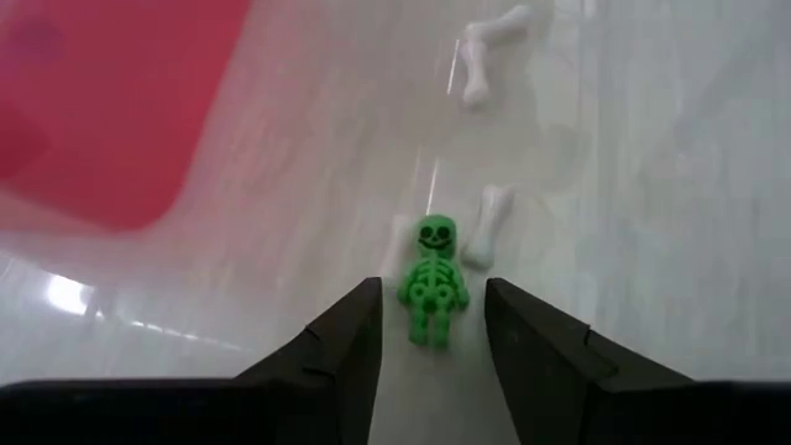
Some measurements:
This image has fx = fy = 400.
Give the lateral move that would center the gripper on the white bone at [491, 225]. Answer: I'd say 1.7 centimetres right.
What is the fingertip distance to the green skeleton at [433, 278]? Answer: Close to 0.8 centimetres.
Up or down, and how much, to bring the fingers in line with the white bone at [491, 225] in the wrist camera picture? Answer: The white bone at [491, 225] is 1.6 centimetres up.
